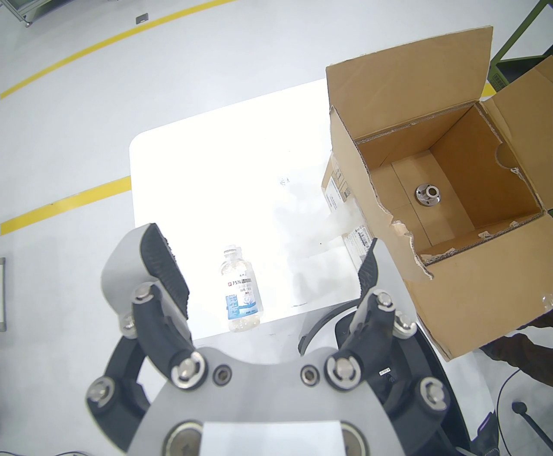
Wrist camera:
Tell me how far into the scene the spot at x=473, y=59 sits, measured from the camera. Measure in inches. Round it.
12

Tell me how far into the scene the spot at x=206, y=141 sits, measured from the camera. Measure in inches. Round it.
22

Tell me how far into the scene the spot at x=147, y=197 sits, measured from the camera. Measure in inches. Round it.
21

